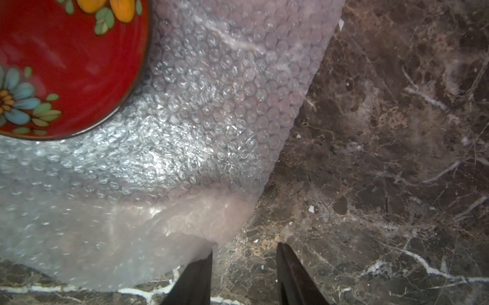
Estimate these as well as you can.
Splitting the image down the middle, would the right piece hold less or more of the flowered plate seen at [73, 46] than the left piece?
a) more
b) less
b) less
Would tapping the flowered plate seen at [73, 46] from the left move it closer to the middle of the image?
a) yes
b) no
a) yes
